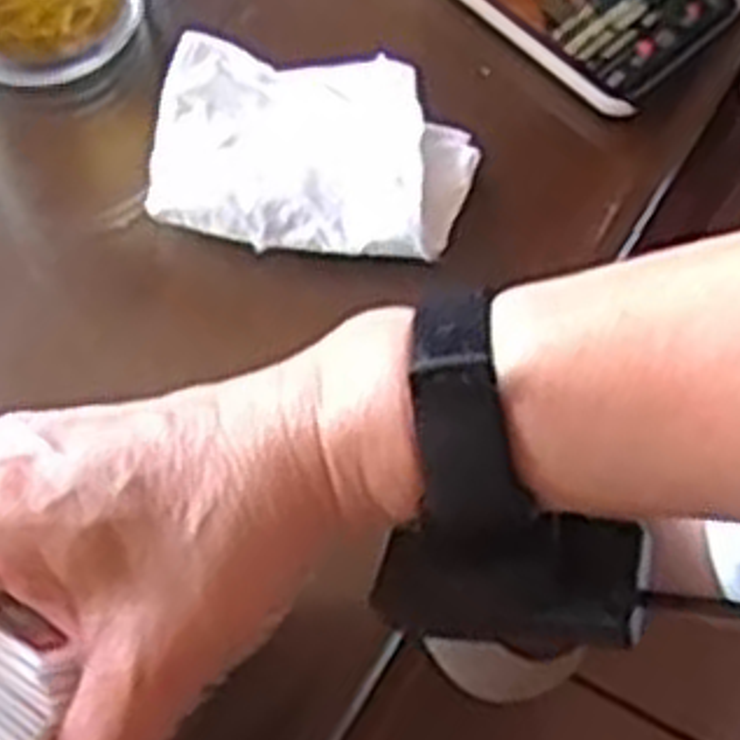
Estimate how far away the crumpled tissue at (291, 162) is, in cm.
54.0
